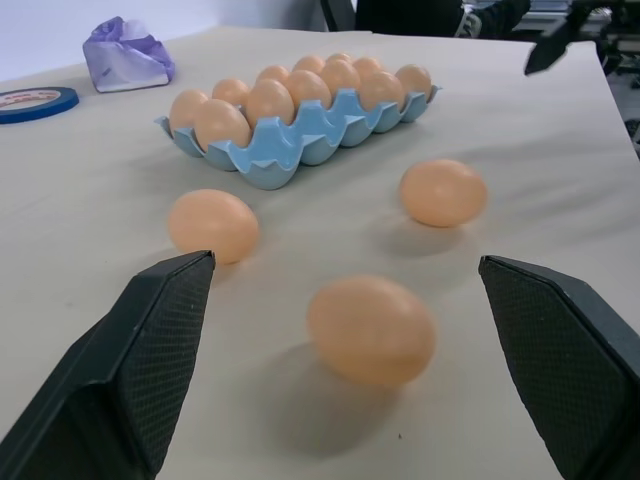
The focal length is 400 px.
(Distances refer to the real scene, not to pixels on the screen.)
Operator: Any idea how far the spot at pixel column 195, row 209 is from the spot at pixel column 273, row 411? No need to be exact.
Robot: approx. 11 cm
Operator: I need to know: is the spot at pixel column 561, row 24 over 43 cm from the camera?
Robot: nope
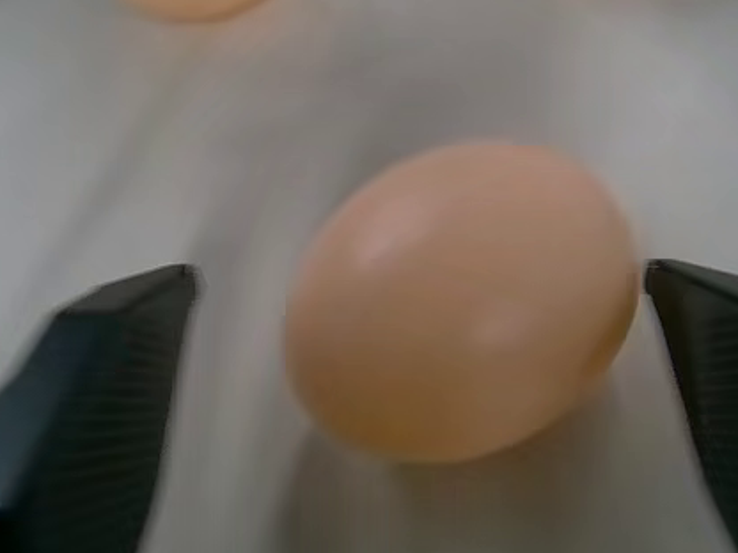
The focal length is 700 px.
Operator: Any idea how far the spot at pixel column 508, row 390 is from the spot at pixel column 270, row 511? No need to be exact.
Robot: approx. 4 cm
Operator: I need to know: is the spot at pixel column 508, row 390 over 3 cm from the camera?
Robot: yep
